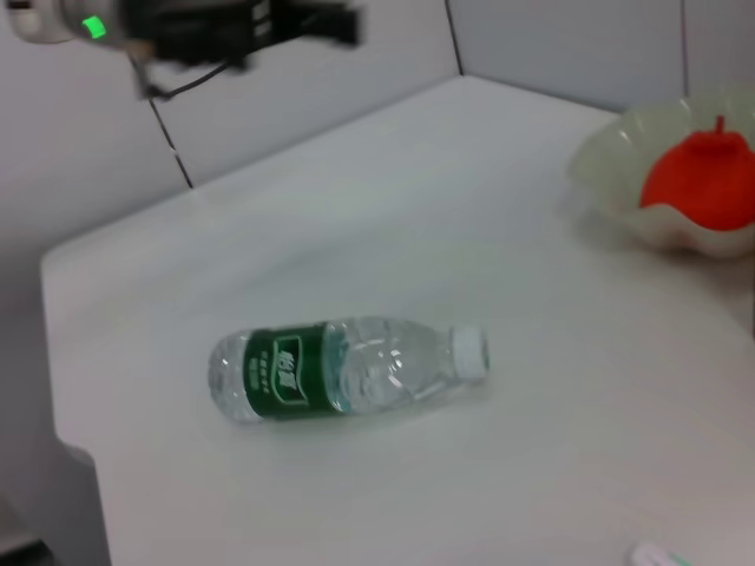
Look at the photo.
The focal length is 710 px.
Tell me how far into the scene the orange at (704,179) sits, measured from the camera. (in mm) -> 481
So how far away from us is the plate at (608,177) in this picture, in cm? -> 56.7
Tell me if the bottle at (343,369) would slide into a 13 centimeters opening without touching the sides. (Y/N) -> Y
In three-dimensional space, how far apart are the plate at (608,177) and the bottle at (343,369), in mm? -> 279
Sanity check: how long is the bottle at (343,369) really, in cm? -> 18.2
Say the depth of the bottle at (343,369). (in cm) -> 43.0
